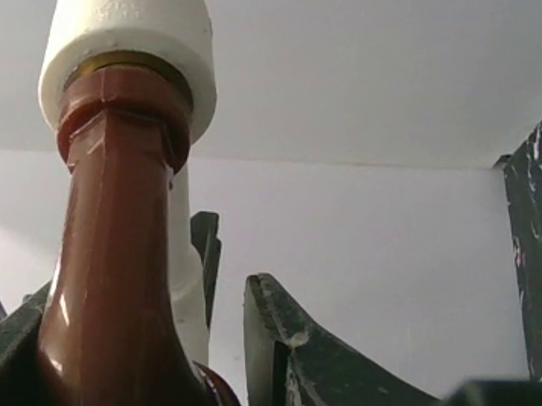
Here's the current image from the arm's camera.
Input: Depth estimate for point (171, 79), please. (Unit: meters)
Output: 0.130 meters.
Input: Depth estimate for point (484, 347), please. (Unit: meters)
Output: 0.877 meters.
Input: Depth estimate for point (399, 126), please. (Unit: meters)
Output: 0.873 meters.
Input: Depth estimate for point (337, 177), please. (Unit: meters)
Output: 0.955 meters.
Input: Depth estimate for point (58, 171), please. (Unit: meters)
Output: 0.925 meters.
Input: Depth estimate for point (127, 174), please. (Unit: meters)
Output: 0.112 meters.
